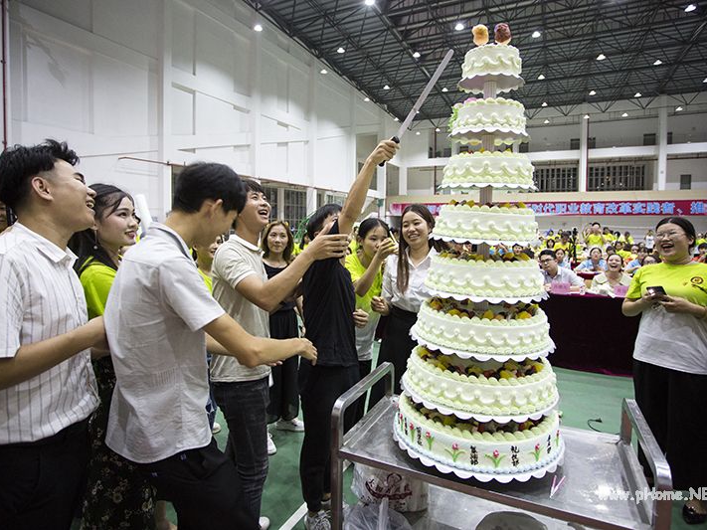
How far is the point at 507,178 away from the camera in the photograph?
1.57 m

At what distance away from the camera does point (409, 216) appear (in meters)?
2.62

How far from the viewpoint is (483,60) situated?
5.27 ft

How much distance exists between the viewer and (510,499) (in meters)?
1.33

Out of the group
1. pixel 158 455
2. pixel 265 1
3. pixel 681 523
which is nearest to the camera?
pixel 158 455

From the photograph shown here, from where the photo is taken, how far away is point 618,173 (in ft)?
66.2

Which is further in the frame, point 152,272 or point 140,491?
point 140,491

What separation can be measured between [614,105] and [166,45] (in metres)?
19.7

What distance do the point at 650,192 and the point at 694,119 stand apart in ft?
17.0

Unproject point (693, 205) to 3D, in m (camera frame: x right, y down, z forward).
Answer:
(12.86, -2.26, 16.21)

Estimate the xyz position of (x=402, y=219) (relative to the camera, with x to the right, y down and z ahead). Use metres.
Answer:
(0.31, -0.30, 2.71)

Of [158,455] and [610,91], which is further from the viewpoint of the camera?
[610,91]

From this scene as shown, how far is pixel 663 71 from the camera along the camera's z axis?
15668mm

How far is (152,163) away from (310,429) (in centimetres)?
726

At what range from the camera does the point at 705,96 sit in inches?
716

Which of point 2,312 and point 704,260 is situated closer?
point 2,312

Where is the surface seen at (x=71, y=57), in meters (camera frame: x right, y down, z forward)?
(-4.34, -3.19, 6.28)

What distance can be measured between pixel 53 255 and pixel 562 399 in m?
4.30

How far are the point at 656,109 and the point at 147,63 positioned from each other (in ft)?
68.2

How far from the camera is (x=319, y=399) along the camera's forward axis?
194 centimetres

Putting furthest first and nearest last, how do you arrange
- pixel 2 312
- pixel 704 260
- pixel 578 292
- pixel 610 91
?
pixel 610 91
pixel 704 260
pixel 578 292
pixel 2 312

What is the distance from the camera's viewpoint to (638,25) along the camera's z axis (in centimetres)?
1139

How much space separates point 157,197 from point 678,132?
875 inches
